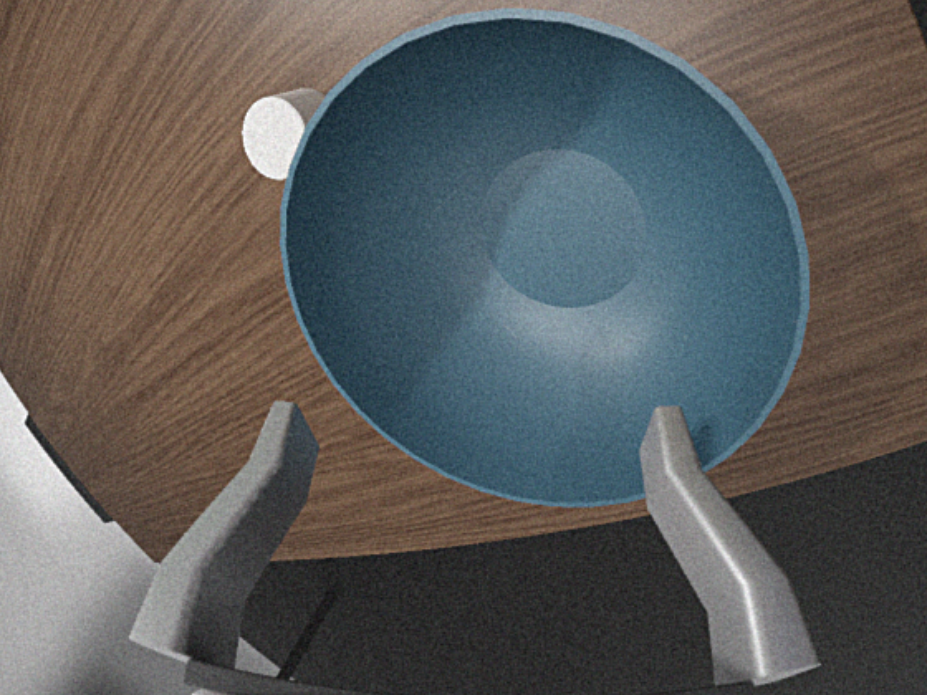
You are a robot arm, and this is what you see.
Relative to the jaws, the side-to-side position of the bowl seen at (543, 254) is 23mm to the right.
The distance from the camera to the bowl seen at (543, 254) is 256mm.
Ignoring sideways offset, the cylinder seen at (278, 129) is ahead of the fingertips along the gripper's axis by 161mm.
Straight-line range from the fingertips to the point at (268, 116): 199mm.
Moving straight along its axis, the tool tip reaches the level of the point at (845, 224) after 110mm.
